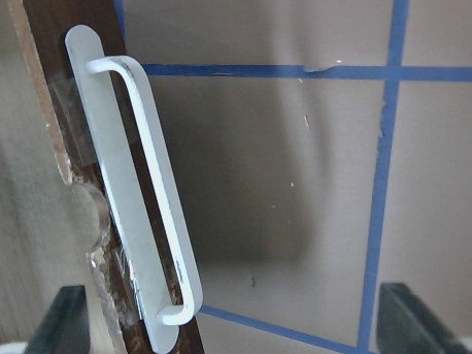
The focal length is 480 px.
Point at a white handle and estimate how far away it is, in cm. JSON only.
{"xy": [91, 65], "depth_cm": 26.5}
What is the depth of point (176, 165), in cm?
44.8
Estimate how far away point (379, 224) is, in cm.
37.0
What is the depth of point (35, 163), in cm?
36.3
